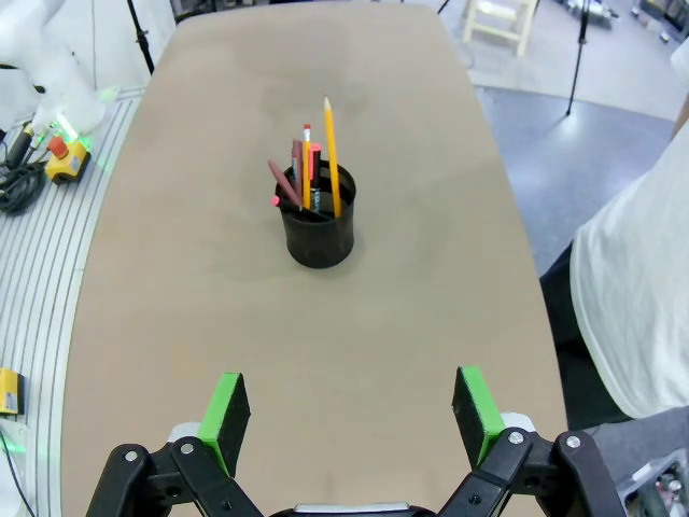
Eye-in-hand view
How much distance separates the camera from the pen holder at (320, 226)? I need it in centimetres.
38 centimetres
How far into the scene is the yellow-orange pencil at (332, 158), counting from the camera? I need it in centimetres.
38 centimetres
Is the surface at (353, 84) at less than 40 centimetres from the camera? Reply YES or NO.
NO
